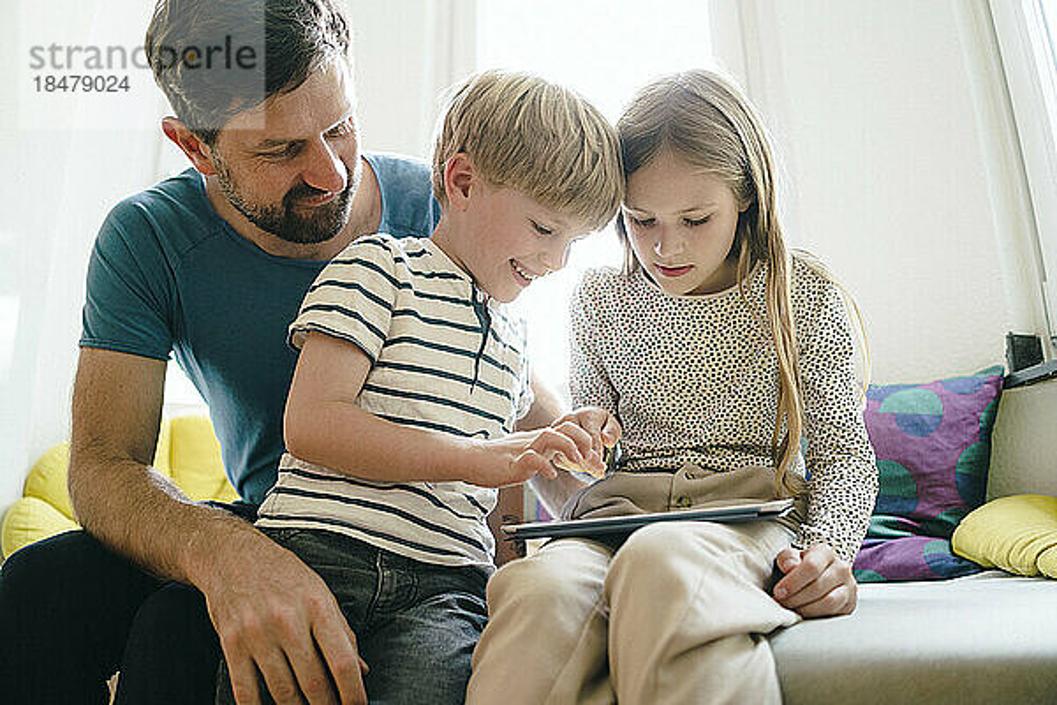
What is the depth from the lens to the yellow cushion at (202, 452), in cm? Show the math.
Edges: (180, 415), (207, 500)
Physical size across the line of sight ≈ 22.0 cm
Size in pixels = √((207 − 180)² + (500 − 415)²) = 89 px
Focal length ≈ 920 px
Distance = focal length × physical size ÷ size in pixels = 920 × 22.0 ÷ 89 = 227.4 cm
